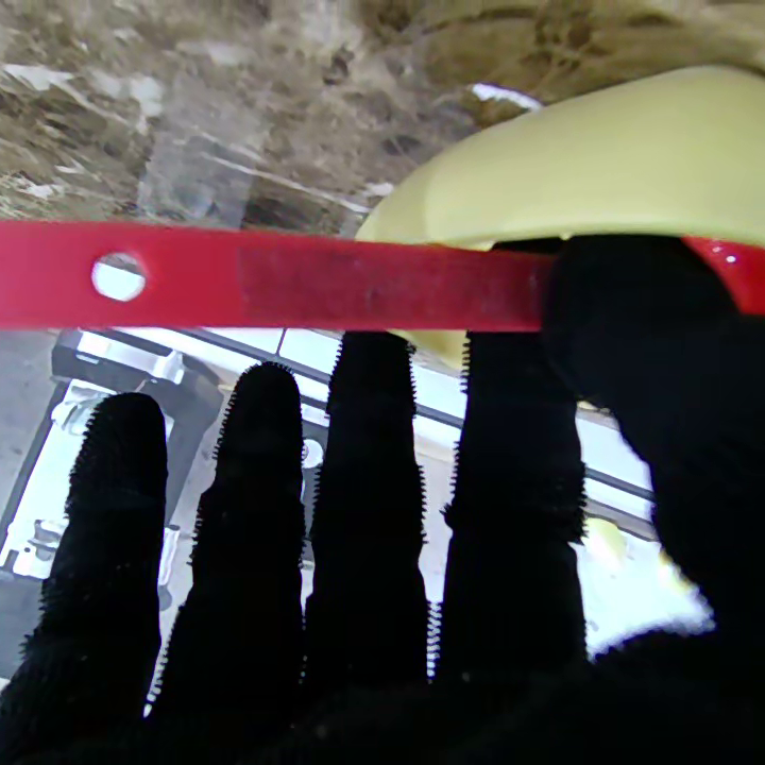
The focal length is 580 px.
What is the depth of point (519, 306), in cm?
9.9
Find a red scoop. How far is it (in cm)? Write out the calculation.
Position in the image: (210, 277)
Endpoints: (213, 230), (213, 326)
Size in the image = 326 - 230 = 96 px
Physical size ≈ 1.3 cm
Depth = focal length * physical size / size in the image = 580 * 1.3 / 96 = 7.9 cm
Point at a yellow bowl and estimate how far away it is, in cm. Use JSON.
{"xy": [656, 180], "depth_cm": 7.6}
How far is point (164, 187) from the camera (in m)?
0.203
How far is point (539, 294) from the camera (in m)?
0.099
